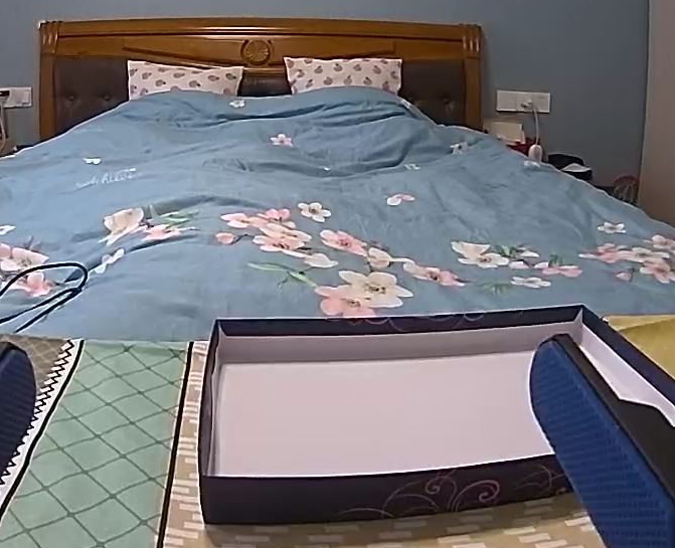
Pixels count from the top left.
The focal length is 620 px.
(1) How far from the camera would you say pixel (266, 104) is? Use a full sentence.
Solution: Seen from the camera, pixel (266, 104) lies at a depth of 209.5 cm.
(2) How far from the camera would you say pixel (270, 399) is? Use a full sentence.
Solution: Seen from the camera, pixel (270, 399) lies at a depth of 41.1 cm.
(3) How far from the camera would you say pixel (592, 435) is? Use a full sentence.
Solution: Seen from the camera, pixel (592, 435) lies at a depth of 9.3 cm.
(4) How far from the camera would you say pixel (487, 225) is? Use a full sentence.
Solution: Seen from the camera, pixel (487, 225) lies at a depth of 119.0 cm.
